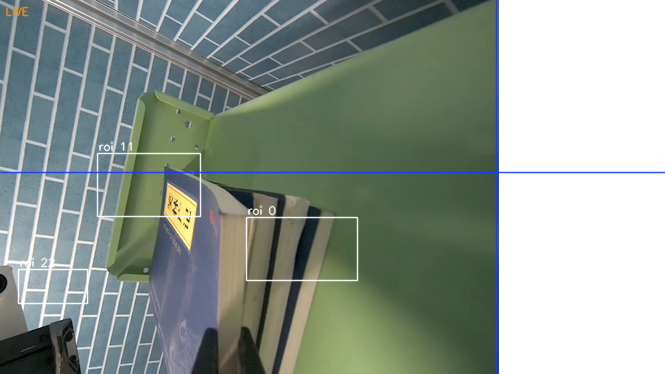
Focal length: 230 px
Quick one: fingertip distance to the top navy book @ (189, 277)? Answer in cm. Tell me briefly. The straight-line distance between the gripper tips and the top navy book @ (189, 277) is 4.9 cm.
